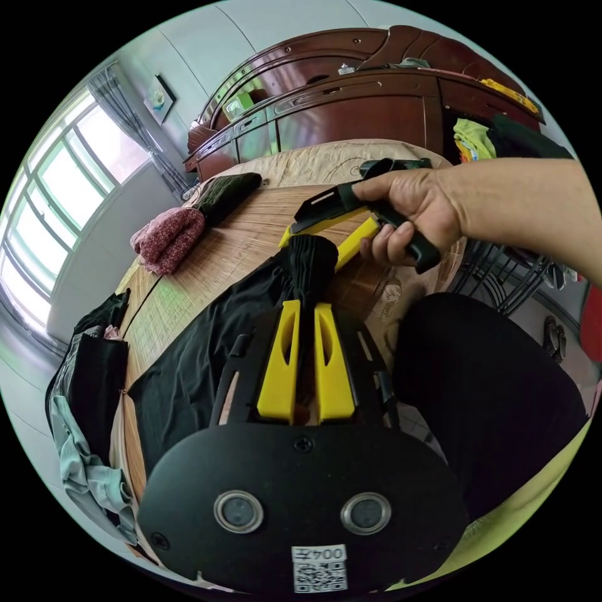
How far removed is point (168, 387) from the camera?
290 mm

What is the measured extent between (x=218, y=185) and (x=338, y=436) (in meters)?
0.965

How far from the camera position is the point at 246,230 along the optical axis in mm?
484

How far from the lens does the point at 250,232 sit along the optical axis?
46.9 centimetres

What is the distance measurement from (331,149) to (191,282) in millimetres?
617

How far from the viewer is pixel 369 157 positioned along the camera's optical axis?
381 millimetres

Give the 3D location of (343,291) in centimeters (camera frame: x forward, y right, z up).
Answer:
(26.4, 5.9, 2.1)

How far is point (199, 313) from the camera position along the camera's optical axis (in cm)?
35.4

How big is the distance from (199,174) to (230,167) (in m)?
0.597

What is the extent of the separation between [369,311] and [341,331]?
157 millimetres

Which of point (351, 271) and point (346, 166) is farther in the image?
point (346, 166)

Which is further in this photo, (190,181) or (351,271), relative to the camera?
(190,181)

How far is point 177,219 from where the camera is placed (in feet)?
1.557

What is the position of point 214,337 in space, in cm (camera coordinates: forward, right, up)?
(28.4, -15.7, -5.5)

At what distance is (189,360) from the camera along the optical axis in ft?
0.962

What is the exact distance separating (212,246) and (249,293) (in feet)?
1.110

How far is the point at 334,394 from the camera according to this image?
0.217 ft

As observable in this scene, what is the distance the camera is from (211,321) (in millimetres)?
309

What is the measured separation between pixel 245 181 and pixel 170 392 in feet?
2.496

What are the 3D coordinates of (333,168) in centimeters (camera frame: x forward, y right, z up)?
(45.6, 9.1, 43.3)

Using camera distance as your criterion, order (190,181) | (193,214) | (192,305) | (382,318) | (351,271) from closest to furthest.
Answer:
(382,318) < (351,271) < (192,305) < (193,214) < (190,181)

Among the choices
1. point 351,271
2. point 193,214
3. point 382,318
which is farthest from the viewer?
point 193,214

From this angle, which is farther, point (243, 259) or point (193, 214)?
point (193, 214)
